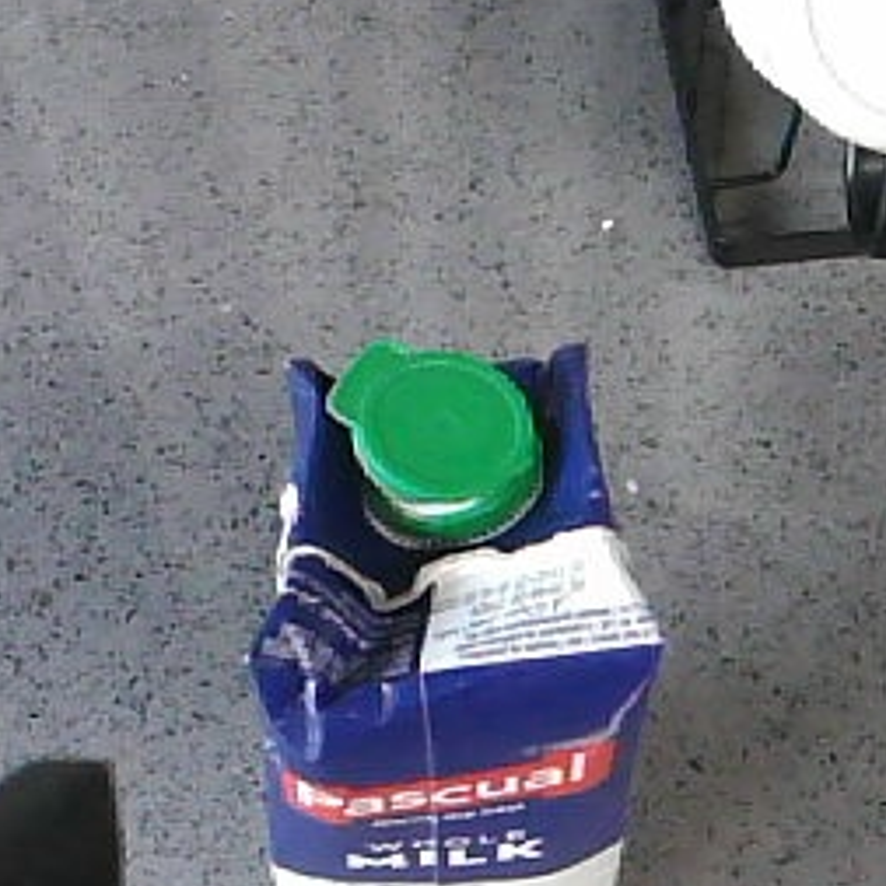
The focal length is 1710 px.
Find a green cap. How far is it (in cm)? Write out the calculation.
Position in the image: (435, 414)
Edges: (400, 343), (487, 534)
Span in pixels = √((487 − 400)² + (534 − 343)²) = 210 px
Physical span ≈ 3.7 cm
Depth = focal length × physical span / span in pixels = 1710 × 3.7 / 210 = 30.1 cm
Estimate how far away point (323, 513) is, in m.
0.282
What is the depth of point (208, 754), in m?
0.460
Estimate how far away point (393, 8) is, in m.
0.595
